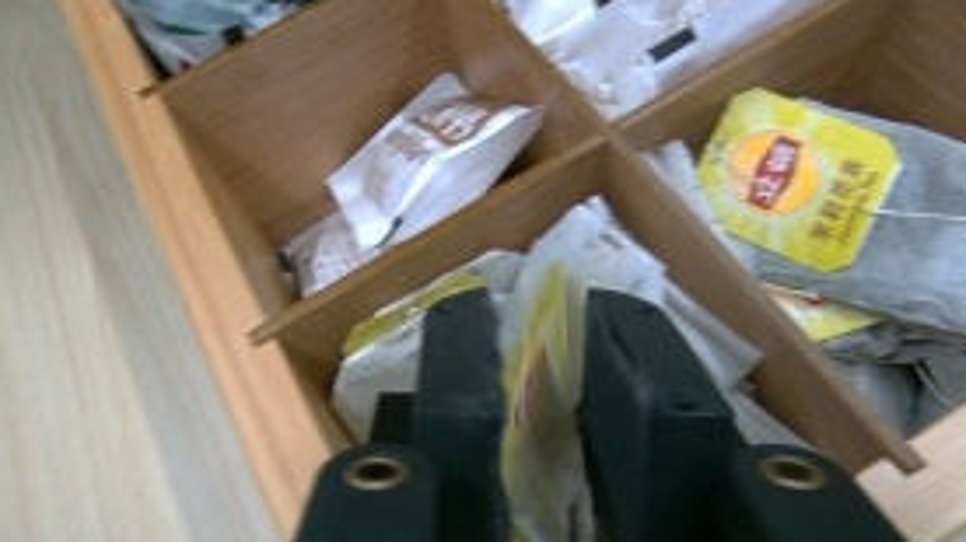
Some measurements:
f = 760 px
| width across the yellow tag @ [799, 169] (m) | 0.03 |
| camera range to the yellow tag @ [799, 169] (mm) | 138 |
